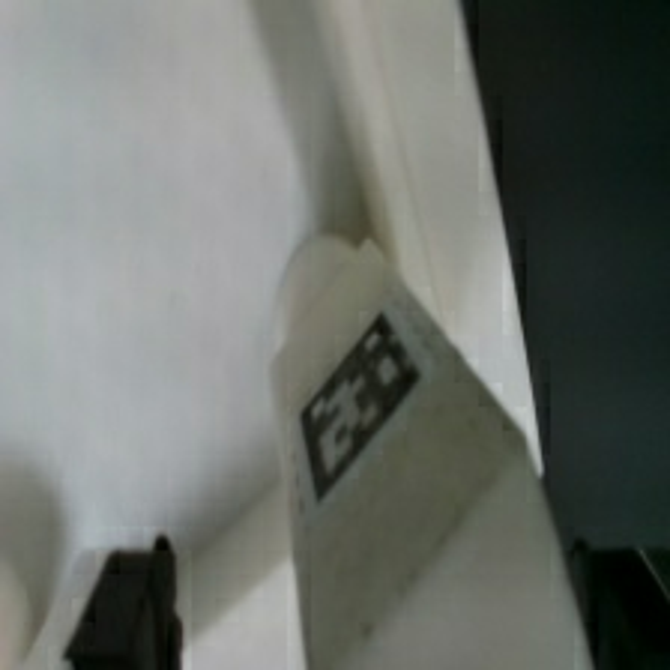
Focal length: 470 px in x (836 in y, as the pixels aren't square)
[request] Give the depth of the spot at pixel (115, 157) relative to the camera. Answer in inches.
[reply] Estimated at 5.0 in.
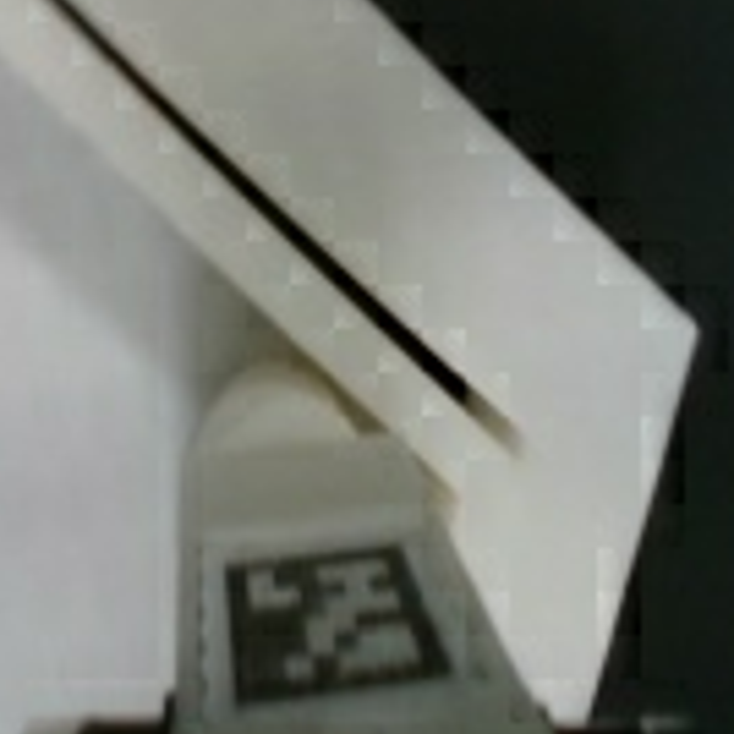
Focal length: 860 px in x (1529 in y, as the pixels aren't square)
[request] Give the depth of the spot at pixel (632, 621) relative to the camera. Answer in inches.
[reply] Estimated at 6.5 in.
